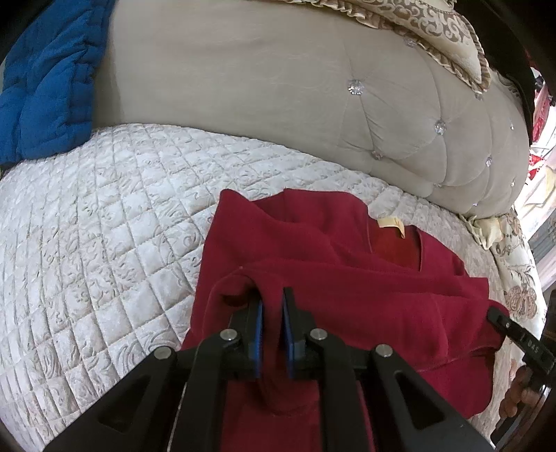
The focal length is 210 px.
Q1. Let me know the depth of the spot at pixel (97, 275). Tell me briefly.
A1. That's 14.5 cm.

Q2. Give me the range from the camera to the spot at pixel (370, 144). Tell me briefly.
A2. Roughly 27.9 cm from the viewpoint.

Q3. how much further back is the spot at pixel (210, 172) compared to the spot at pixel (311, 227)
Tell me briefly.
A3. The spot at pixel (210, 172) is 6.3 cm farther back.

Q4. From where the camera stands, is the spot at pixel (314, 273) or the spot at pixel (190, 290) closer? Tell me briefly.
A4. The spot at pixel (314, 273) is closer to the camera.

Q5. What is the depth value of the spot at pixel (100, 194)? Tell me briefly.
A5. Maybe 19.0 cm.

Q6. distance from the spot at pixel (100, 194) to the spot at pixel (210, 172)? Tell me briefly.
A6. 14.1 cm

